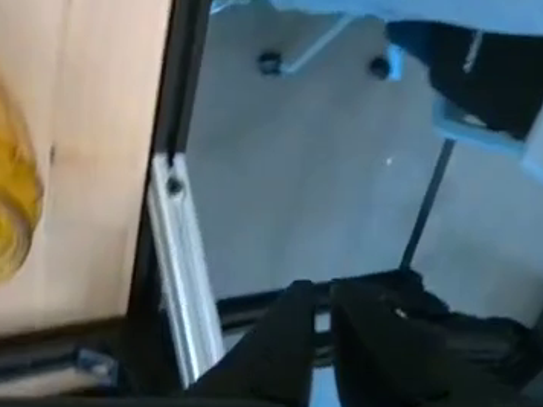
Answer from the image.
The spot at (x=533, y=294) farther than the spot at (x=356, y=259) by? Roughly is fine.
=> approximately 124 centimeters
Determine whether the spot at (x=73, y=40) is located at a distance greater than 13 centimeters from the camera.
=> yes
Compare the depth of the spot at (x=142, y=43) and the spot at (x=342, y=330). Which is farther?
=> the spot at (x=142, y=43)
